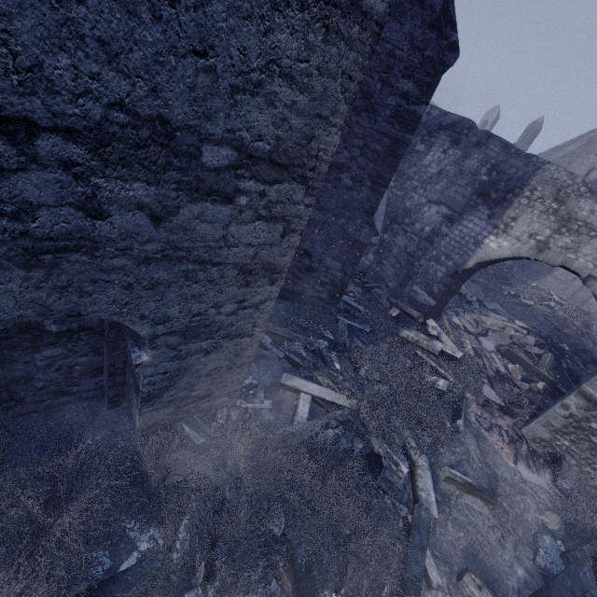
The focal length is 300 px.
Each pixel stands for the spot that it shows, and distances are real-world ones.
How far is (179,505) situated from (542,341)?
10411mm

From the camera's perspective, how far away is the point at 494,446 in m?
5.39

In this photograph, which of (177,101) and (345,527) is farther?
(345,527)

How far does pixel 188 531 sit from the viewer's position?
2553mm

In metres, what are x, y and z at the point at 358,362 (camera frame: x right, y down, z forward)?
(1.13, 1.20, 5.60)

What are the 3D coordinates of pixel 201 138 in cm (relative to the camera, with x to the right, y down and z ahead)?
(-55, -91, 169)

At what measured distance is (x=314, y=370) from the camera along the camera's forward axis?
4992 mm

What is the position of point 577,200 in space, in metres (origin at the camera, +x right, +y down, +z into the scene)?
(4.84, -1.70, 5.17)

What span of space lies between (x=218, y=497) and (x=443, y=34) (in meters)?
6.43

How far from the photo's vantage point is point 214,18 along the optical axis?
4.58 ft

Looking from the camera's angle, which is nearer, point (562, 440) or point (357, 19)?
point (357, 19)

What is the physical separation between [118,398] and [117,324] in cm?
118

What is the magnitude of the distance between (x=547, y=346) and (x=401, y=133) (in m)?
7.83

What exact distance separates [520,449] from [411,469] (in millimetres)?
2694

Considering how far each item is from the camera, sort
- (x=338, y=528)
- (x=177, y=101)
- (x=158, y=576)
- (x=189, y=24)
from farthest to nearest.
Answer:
(x=338, y=528), (x=158, y=576), (x=177, y=101), (x=189, y=24)

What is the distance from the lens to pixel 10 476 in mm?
2418

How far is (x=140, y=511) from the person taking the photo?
8.93 feet

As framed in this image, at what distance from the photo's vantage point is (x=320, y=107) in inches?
78.2

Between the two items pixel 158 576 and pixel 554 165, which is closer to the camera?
pixel 158 576

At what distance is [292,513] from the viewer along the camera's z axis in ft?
10.2

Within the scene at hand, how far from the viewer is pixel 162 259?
6.68 feet

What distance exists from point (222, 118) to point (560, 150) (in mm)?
33346

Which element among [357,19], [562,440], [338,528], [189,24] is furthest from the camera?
[562,440]
